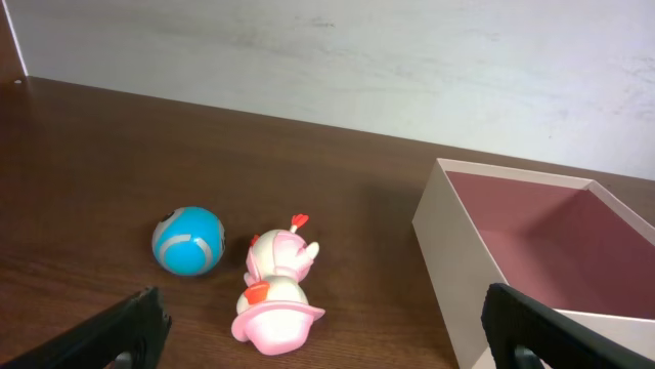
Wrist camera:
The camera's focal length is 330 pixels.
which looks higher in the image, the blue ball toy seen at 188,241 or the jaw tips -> In the image, the blue ball toy seen at 188,241 appears higher than the jaw tips.
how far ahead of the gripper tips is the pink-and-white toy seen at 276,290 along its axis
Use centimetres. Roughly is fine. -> Measured along the approach axis, the fingertips are short of the pink-and-white toy seen at 276,290 by 11 centimetres.
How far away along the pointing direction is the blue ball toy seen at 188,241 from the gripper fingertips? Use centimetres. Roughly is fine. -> The fingertips would come level with the blue ball toy seen at 188,241 after a forward move of 15 centimetres.
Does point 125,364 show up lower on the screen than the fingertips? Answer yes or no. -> Yes.
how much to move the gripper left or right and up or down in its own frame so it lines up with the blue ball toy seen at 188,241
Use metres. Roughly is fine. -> To line the gripper up with the blue ball toy seen at 188,241 in its own frame, it should move 0.11 metres left and 0.08 metres down.
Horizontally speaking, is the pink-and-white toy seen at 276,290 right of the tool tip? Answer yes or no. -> No.
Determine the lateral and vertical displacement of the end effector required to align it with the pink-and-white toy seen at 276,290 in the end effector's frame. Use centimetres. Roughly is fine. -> The alignment correction needed for the pink-and-white toy seen at 276,290 in the gripper frame is 4 centimetres left and 10 centimetres down.
